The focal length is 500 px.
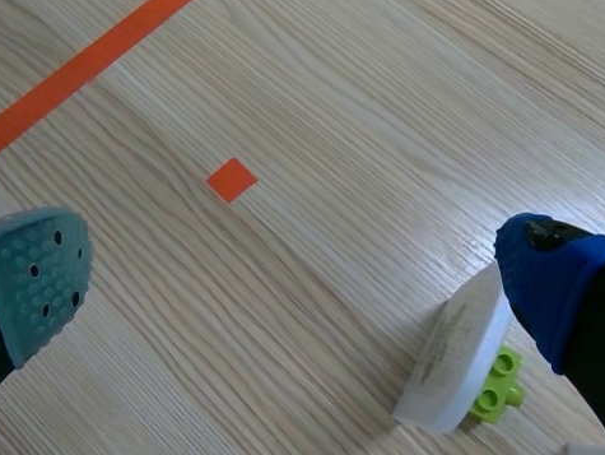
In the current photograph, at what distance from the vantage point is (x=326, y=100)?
0.918 feet

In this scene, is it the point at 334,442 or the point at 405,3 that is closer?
the point at 334,442

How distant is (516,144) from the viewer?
0.263 metres

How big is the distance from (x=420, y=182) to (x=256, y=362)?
0.123 meters

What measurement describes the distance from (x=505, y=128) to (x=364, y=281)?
117mm

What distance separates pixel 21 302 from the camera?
0.302 ft

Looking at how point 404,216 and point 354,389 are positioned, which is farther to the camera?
point 404,216

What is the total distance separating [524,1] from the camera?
11.53 inches

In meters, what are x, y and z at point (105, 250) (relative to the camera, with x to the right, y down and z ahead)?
(-0.100, 0.012, 0.260)

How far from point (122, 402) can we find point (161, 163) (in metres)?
0.121

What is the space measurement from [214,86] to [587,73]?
0.709 feet

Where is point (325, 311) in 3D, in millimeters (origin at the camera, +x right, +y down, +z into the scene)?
(11, 41, 243)

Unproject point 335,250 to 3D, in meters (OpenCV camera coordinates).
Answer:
(0.017, 0.012, 0.252)

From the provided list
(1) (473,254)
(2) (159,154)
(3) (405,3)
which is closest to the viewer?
(1) (473,254)

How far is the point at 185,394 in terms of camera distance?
235 mm

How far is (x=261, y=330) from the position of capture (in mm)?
242

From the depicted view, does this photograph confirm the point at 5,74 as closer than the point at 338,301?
No

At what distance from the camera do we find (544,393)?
0.223 metres

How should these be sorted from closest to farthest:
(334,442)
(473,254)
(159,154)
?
1. (334,442)
2. (473,254)
3. (159,154)

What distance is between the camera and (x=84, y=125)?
0.284m

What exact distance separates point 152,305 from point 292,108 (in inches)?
5.03

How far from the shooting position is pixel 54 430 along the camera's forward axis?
0.769 feet

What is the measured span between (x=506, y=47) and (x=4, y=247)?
28.2 centimetres
